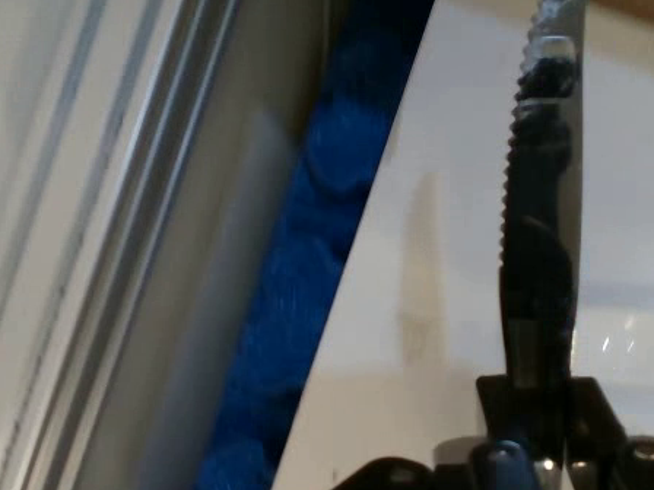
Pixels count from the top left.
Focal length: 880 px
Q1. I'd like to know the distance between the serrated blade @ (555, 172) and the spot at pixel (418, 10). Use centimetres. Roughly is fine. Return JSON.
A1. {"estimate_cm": 49}

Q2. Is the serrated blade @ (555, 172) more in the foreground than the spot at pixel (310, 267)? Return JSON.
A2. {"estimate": true}

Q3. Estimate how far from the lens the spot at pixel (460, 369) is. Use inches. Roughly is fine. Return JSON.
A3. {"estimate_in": 15}

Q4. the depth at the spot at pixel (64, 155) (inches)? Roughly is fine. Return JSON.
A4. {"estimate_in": 18}

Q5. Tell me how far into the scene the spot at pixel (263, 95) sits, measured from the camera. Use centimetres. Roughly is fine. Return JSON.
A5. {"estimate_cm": 60}

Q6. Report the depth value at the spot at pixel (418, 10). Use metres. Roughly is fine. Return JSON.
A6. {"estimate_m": 0.62}

